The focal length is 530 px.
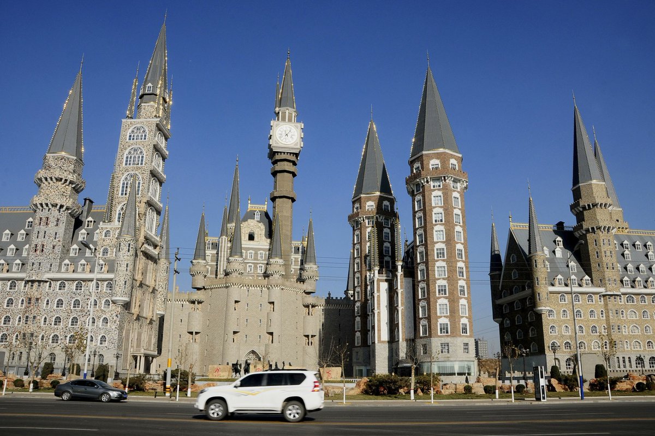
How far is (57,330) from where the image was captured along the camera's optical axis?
242 feet

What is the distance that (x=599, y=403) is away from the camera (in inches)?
1427

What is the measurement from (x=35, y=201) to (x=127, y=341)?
80.3 ft

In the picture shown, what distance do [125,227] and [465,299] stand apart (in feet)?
159

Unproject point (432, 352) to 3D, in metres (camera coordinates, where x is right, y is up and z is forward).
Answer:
(14.13, -18.19, 72.12)

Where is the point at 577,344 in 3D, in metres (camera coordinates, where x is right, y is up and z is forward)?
(20.86, -10.53, 44.47)

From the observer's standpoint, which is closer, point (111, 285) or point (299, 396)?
point (299, 396)

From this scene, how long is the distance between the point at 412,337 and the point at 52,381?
4745 cm

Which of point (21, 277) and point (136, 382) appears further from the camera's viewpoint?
point (21, 277)

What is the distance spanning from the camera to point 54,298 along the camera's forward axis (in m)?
75.2

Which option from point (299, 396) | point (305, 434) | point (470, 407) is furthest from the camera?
point (470, 407)

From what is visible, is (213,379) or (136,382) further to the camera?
(213,379)

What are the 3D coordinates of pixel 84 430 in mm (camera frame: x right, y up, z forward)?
(-7329, -6408, 16078)

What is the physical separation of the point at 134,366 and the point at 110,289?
39.8 feet

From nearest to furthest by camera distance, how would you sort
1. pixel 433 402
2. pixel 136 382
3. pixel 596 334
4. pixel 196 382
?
pixel 433 402 → pixel 136 382 → pixel 196 382 → pixel 596 334

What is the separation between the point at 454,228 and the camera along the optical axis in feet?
248

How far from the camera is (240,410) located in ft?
68.7

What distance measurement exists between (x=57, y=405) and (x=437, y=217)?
190 ft

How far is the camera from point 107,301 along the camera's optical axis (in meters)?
74.0

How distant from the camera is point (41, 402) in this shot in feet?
100.0

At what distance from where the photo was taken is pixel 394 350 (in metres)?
79.7

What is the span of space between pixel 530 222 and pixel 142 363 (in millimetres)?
61642

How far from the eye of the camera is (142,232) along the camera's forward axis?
260 ft
